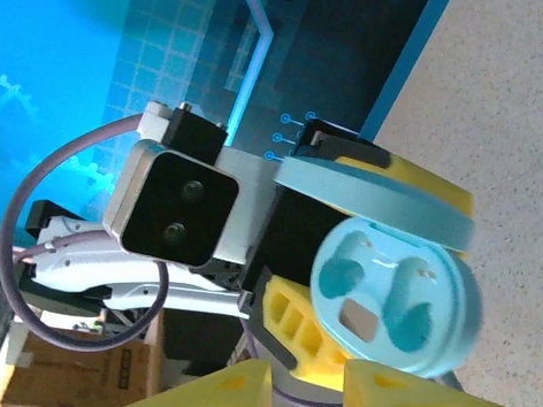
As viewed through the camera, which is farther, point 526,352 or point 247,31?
point 247,31

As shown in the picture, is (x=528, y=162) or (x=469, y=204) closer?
(x=469, y=204)

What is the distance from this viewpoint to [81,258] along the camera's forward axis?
40.7 cm

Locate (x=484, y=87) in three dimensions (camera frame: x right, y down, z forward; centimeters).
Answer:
(25.0, -13.5, 51.3)

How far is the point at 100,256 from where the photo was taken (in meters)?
0.40

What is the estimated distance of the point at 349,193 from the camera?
0.336 feet

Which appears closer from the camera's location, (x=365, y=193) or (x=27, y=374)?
(x=365, y=193)

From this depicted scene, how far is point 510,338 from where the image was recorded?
39.5 cm

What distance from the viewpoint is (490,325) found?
0.42m

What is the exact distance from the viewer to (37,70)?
67.7cm

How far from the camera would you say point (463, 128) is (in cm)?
53.2

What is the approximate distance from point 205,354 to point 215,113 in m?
2.14

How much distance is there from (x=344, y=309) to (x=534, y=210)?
352 mm

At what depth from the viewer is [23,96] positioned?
0.69 metres

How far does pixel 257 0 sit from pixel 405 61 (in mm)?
246

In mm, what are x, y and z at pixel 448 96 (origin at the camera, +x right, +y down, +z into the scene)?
(230, -140, 574)

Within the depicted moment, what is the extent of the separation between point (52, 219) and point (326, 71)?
48.0 centimetres

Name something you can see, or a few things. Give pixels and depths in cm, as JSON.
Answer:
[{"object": "case", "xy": [396, 300], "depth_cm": 12.4}]
